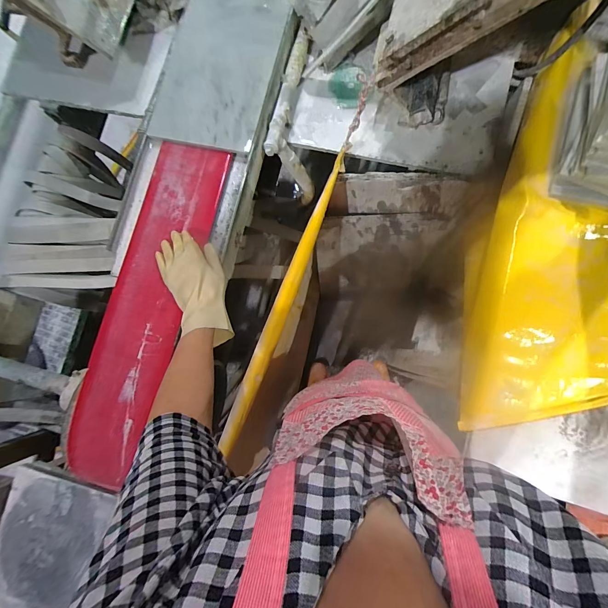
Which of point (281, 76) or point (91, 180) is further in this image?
point (91, 180)

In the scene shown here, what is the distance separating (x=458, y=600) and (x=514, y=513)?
6.7 centimetres

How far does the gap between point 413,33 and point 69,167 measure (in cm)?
106.1

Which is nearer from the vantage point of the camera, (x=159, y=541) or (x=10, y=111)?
(x=159, y=541)

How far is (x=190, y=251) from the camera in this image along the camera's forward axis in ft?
1.673

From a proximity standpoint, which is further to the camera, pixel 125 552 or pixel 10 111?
pixel 10 111

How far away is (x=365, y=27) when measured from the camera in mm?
596

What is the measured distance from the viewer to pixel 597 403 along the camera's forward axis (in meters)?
0.464

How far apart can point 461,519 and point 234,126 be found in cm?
64.0

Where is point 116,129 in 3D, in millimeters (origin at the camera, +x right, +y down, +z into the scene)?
(-652, -605, 1101)

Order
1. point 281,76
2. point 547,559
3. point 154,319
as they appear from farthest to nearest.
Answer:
1. point 281,76
2. point 154,319
3. point 547,559

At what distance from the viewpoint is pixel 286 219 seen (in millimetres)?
1364

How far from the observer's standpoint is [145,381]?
1.735 ft

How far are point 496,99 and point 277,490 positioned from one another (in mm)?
770

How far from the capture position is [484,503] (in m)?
0.206

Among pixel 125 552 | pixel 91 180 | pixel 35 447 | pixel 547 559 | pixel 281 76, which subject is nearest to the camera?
pixel 547 559

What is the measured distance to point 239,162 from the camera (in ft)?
1.934

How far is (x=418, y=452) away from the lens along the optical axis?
0.256 m

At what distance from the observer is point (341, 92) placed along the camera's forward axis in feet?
2.102

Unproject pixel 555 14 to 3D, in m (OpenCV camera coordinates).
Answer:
(0.430, -0.495, 0.542)

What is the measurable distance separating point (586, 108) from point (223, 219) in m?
0.608

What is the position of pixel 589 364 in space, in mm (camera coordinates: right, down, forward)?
(428, 91, 475)

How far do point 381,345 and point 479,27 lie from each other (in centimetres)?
100.4
